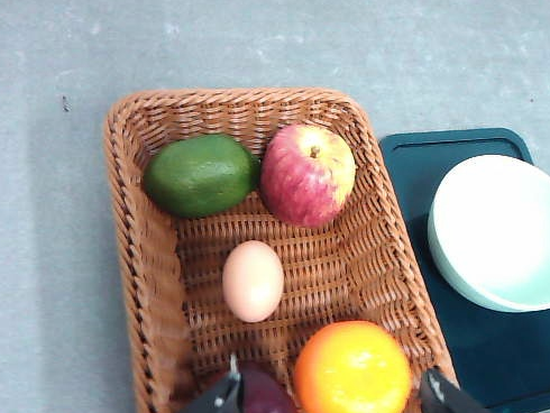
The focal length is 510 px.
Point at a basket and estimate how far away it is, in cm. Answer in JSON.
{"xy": [351, 267], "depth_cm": 41.1}
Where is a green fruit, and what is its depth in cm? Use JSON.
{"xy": [196, 177], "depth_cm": 35.4}
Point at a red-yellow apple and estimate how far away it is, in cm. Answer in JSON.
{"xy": [309, 164], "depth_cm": 35.9}
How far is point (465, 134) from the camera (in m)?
0.513
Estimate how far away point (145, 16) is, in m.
0.474
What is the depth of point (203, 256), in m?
0.387
